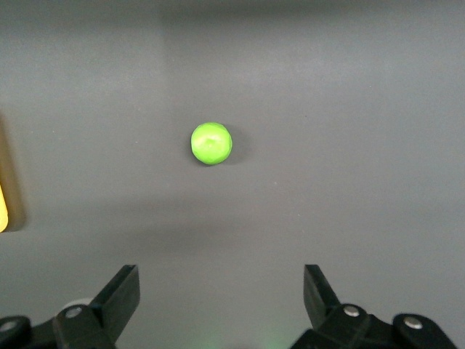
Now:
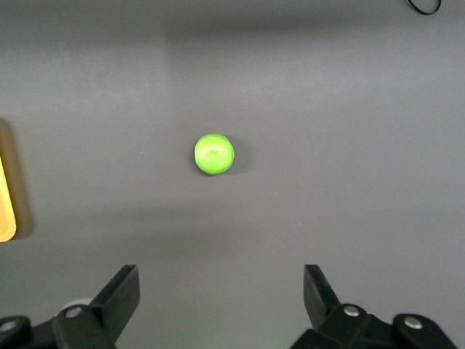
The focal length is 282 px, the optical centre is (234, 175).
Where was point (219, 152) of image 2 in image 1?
[217, 141]
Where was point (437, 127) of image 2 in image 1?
[440, 116]
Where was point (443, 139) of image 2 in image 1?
[446, 128]
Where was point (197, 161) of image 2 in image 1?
[194, 150]
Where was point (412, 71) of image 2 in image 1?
[416, 57]
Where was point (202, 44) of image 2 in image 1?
[198, 29]
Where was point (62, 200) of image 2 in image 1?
[55, 191]
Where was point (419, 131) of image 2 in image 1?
[422, 119]
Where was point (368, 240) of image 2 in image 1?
[368, 231]
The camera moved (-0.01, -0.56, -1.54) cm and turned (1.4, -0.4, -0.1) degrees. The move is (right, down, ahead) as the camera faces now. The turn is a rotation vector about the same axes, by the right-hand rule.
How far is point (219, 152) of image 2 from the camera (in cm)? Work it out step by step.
Same point in image 1: (217, 141)
Lens distortion: small
Without the rotation = (217, 141) rotated by (-1.4, 0.4, 0.1) degrees = (219, 148)
Parallax in y = 148 - 152 = -4 px, too small to triangulate
Depth by eye: about 50.6 cm
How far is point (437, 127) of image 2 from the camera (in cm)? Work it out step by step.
Same point in image 1: (440, 116)
Lens distortion: small
Without the rotation = (440, 116) rotated by (-1.4, 0.4, 0.1) degrees = (442, 123)
Parallax in x = 442 - 437 = 5 px, too small to triangulate
Depth by eye: about 56.5 cm
